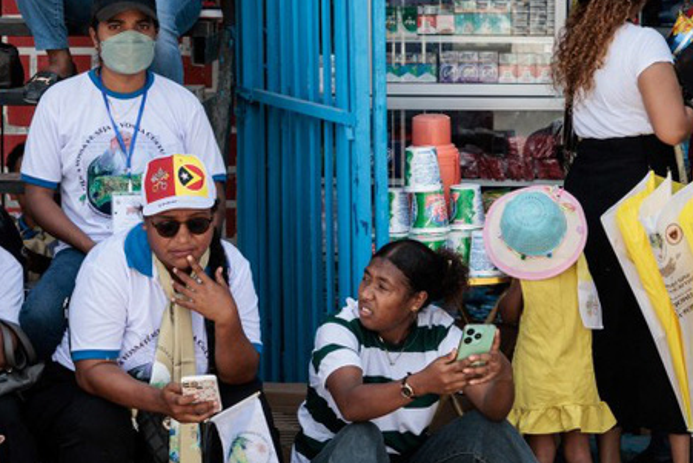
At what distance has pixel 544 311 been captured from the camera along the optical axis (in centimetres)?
571

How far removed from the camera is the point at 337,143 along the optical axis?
245 inches

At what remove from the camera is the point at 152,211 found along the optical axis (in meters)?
5.25

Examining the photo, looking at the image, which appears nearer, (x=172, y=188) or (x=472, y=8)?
(x=172, y=188)

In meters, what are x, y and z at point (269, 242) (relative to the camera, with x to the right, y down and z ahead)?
(-0.27, 0.04, 6.77)

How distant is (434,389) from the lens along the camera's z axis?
16.8ft

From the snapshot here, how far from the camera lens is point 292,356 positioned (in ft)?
21.9

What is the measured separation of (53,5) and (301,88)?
88 centimetres

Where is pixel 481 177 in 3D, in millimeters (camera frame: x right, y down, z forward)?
(522, -208, 7201)

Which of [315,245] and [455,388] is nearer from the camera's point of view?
[455,388]

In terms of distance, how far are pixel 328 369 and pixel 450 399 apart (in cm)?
42

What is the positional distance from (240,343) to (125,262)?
40cm

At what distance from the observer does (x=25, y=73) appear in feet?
23.3

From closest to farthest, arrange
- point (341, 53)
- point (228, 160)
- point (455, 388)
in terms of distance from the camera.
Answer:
point (455, 388) < point (341, 53) < point (228, 160)

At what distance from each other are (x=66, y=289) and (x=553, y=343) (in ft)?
4.95

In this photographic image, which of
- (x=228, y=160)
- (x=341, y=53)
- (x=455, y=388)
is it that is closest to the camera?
(x=455, y=388)

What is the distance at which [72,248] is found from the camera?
5.92 m

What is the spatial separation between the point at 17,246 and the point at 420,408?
1.46m

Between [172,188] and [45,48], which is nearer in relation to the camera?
[172,188]

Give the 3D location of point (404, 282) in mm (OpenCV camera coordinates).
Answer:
(165, 143, 5268)

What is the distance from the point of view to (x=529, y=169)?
726cm

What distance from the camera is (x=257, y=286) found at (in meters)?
6.90

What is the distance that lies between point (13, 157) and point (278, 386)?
49.1 inches
